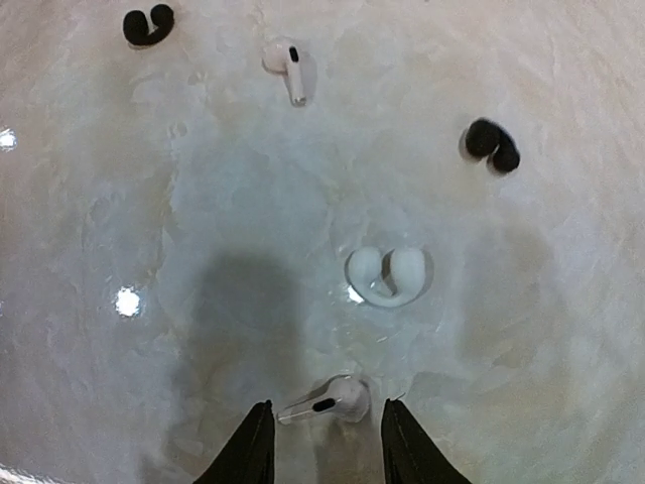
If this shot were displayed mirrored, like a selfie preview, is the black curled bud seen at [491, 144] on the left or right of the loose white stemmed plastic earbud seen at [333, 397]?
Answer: Left
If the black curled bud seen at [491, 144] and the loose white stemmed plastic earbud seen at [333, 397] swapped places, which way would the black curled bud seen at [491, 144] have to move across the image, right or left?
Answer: Left
